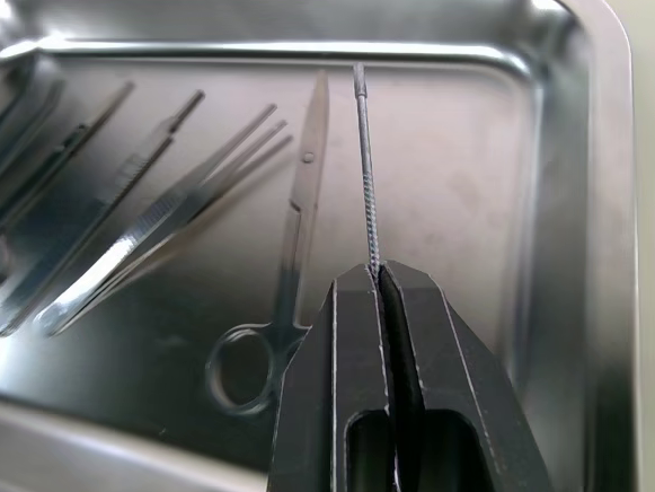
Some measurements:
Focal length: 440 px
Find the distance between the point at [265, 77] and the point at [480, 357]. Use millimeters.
approximately 167 millimetres

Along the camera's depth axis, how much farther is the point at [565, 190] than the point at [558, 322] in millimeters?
approximately 20 millimetres

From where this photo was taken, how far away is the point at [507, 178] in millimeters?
approximately 148 millimetres

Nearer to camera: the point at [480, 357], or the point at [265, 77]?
the point at [480, 357]

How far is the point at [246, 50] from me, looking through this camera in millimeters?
approximately 205 millimetres

